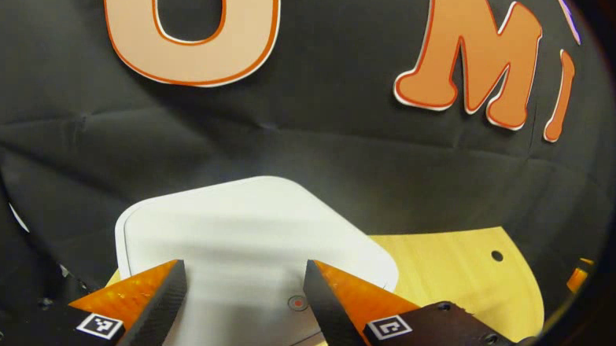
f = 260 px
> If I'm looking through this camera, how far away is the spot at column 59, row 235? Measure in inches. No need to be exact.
It's roughly 14 inches from the lens.
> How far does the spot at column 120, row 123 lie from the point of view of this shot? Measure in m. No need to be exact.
The spot at column 120, row 123 sits about 0.24 metres away.
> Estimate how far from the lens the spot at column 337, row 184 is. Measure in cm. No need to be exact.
Around 35 centimetres.
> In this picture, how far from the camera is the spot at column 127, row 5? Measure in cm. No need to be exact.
I'd estimate 15 centimetres.
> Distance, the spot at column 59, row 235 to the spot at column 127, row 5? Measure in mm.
Roughly 567 millimetres in a straight line.
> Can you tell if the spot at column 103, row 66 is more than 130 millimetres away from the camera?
yes
